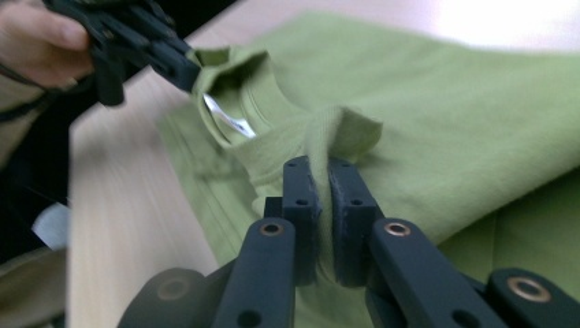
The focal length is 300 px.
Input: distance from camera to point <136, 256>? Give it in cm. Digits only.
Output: 21.7
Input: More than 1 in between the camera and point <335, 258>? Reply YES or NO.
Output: YES
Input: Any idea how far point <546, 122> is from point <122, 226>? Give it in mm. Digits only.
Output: 285
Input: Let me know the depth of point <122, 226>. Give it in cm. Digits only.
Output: 24.8
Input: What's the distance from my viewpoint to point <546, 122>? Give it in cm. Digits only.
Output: 12.3
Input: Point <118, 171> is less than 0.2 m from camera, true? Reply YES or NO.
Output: NO
